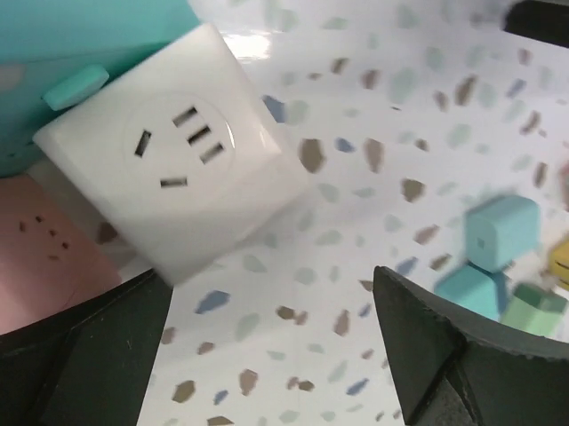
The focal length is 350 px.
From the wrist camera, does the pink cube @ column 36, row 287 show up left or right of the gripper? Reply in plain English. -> That's left.
